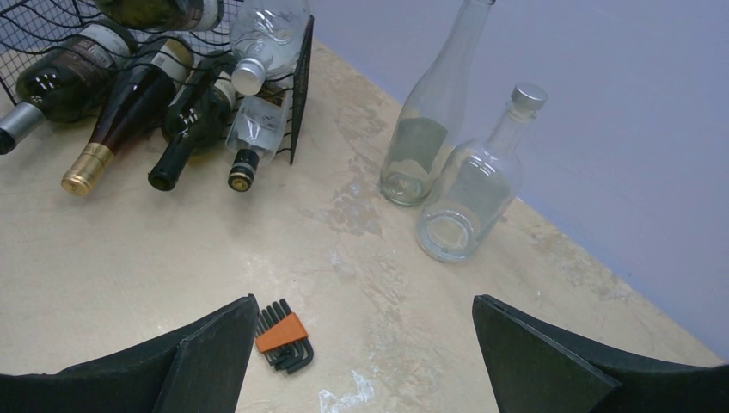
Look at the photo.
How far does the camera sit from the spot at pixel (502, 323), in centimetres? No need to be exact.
The spot at pixel (502, 323) has a depth from the camera of 12 centimetres.
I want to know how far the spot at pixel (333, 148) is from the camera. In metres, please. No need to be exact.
Along the camera's viewing axis, the spot at pixel (333, 148) is 0.62 metres out.
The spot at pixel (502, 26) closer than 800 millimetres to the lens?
yes
